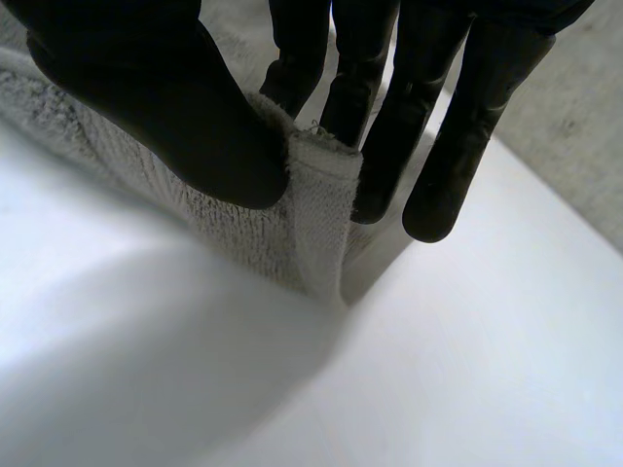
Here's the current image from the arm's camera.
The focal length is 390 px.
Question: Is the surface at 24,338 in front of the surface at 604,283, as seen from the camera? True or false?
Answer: true

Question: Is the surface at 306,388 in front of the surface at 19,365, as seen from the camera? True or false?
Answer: false

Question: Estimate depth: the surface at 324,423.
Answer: 16.0 centimetres

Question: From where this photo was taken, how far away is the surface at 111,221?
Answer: 16.5 centimetres

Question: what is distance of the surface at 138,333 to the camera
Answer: 14.6 centimetres

